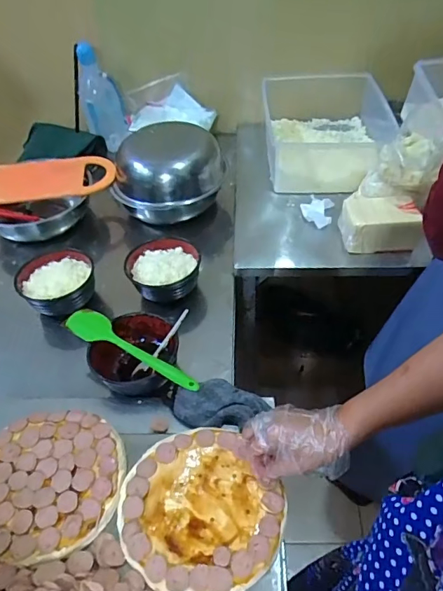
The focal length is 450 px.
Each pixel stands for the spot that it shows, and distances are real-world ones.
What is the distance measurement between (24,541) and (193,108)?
3.725 ft

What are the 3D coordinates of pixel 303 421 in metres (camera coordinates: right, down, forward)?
(0.095, 0.146, 0.507)

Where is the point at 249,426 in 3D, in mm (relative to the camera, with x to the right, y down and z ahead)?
(35, 162, 541)

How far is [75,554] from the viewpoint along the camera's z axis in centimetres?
51.4

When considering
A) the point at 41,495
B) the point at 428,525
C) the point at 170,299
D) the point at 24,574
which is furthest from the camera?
the point at 170,299

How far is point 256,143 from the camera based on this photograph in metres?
1.315

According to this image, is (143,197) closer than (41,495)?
No

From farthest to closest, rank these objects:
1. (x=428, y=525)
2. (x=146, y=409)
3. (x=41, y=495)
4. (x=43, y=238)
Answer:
(x=43, y=238) > (x=146, y=409) > (x=41, y=495) > (x=428, y=525)

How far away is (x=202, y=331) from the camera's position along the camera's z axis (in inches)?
34.28

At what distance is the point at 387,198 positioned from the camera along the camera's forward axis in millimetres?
927

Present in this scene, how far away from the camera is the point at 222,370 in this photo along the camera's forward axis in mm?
793

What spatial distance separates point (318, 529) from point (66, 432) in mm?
949

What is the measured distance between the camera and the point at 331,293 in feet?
4.075

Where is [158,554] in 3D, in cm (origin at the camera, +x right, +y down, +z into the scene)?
(-7.2, 29.6, 49.3)

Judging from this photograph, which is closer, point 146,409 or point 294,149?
point 146,409

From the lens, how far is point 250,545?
0.484 metres

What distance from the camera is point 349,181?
106.5cm

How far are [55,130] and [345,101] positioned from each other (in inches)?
32.18

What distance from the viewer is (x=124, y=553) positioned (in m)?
0.510

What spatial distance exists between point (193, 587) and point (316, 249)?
0.668m

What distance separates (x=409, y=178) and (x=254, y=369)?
0.823m

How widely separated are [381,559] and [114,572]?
1.098 feet

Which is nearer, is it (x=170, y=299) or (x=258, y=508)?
(x=258, y=508)
